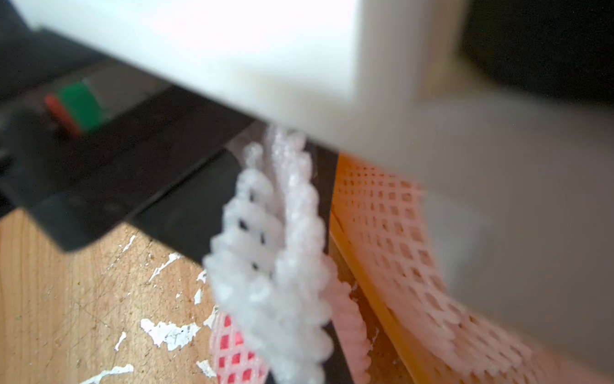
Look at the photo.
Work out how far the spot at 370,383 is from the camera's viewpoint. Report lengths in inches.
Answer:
8.2
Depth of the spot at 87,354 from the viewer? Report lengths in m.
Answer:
0.210
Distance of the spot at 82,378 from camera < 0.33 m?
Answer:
Yes
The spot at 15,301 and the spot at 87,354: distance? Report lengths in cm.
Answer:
6.4
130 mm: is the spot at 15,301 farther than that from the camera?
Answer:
Yes
